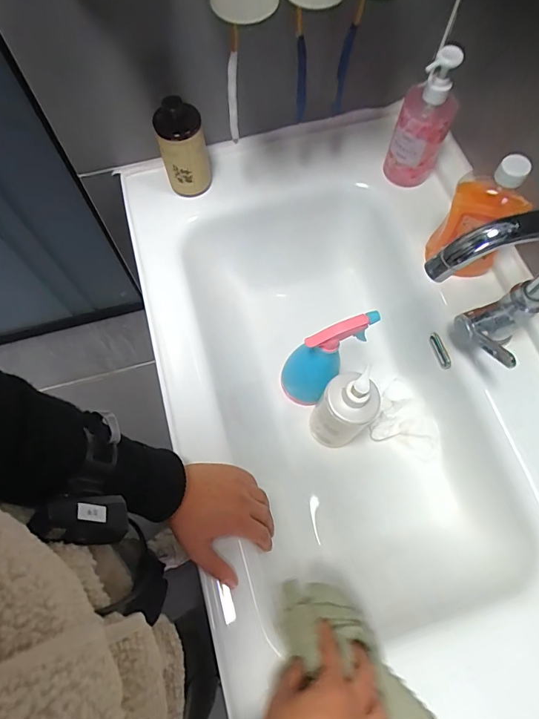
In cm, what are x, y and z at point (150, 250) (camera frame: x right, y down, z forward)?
(-18.4, -16.8, 64.0)

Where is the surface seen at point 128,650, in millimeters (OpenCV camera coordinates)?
(-87, 179, 256)

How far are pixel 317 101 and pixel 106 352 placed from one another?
103.1cm

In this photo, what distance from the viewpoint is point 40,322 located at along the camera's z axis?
1287 mm

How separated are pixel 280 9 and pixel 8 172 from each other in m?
0.703

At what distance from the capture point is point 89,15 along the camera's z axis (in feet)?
1.382

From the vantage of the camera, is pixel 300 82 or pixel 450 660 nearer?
pixel 450 660

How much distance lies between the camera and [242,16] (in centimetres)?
37.3

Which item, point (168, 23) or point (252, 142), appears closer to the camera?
point (168, 23)

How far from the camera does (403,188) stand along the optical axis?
0.640 meters

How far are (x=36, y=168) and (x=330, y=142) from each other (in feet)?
1.962

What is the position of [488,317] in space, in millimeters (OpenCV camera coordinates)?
(255, -49, 485)

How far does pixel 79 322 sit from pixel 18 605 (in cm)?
132.1

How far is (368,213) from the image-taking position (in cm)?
66.3

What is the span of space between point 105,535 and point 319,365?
0.332 metres

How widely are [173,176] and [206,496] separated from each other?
1.436 feet

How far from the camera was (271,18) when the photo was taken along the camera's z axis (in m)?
0.399

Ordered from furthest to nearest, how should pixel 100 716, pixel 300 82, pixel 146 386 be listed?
1. pixel 146 386
2. pixel 300 82
3. pixel 100 716

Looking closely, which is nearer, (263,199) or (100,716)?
(100,716)

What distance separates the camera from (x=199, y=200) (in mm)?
634

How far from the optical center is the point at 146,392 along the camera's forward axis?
1337 millimetres

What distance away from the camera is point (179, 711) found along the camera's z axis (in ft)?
1.201

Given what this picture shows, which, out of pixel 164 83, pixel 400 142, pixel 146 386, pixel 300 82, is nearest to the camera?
pixel 300 82
